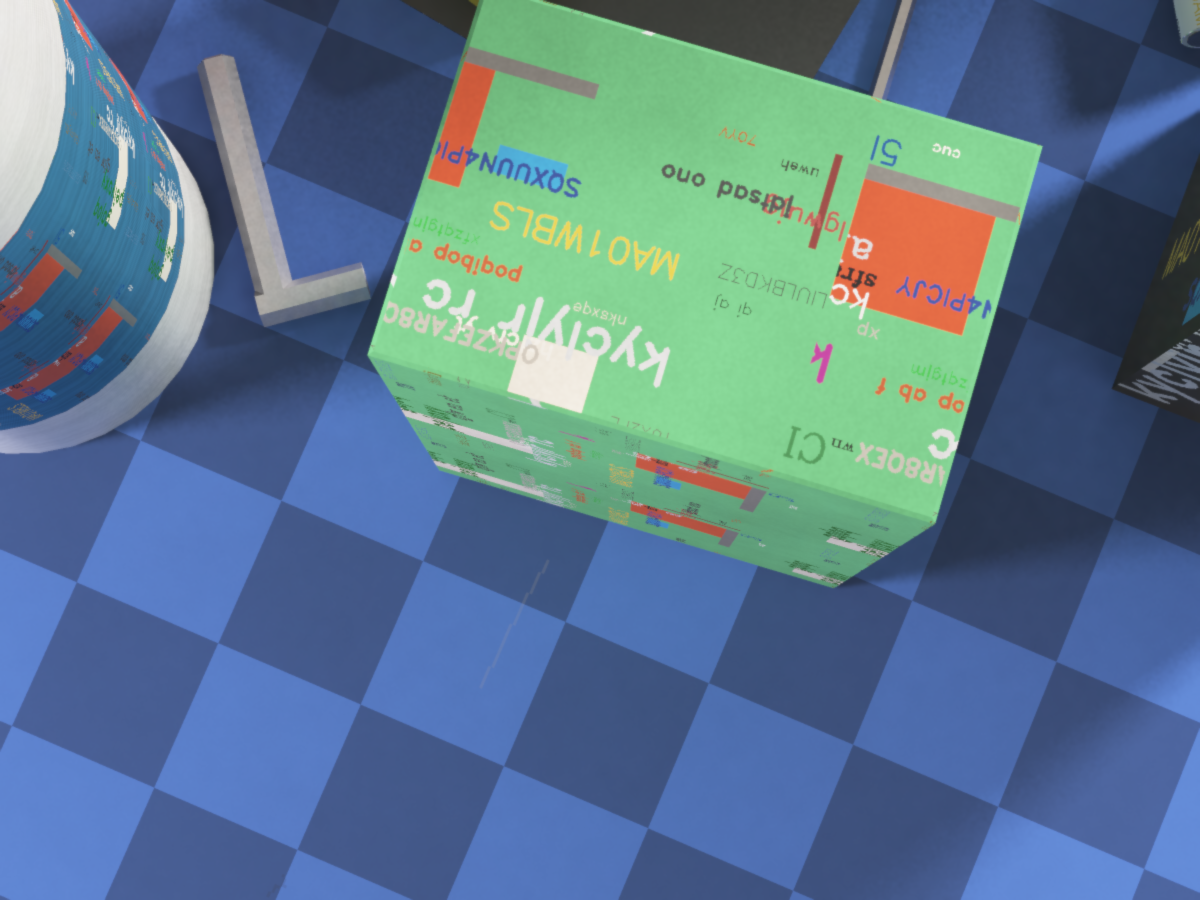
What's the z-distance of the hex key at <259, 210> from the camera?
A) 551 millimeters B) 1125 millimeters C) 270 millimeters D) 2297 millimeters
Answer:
A) 551 millimeters
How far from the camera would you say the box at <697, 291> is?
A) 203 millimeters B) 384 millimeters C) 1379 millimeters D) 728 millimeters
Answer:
B) 384 millimeters
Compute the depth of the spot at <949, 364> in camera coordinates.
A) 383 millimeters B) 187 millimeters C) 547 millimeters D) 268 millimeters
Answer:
A) 383 millimeters
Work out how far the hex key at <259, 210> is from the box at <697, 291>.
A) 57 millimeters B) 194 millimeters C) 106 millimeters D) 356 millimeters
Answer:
B) 194 millimeters
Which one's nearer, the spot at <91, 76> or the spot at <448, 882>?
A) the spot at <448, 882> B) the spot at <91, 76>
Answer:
B) the spot at <91, 76>
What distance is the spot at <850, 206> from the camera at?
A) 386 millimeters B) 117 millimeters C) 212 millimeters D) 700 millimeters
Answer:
A) 386 millimeters
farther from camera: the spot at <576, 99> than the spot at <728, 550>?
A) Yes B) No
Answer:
B) No
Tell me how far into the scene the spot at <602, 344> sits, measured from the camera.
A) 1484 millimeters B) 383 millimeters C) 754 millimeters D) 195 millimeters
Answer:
B) 383 millimeters
